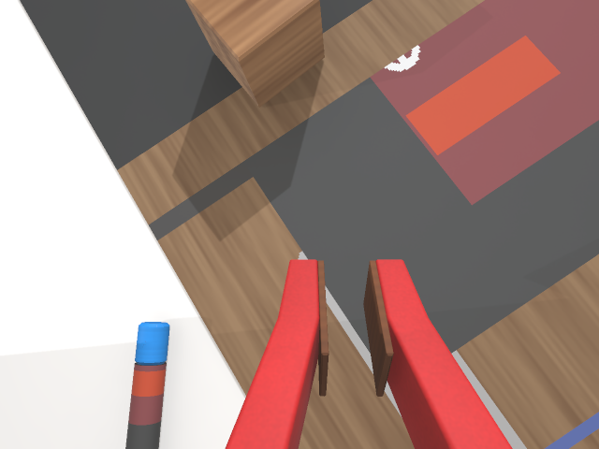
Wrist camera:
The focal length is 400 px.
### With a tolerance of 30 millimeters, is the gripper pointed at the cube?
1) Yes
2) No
2) No

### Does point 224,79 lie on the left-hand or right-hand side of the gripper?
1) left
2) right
1) left

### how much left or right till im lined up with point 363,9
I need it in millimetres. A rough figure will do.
Right 13 millimeters

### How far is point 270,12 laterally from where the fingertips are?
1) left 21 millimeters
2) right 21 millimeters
1) left 21 millimeters

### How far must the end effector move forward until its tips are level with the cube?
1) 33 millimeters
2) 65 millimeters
2) 65 millimeters

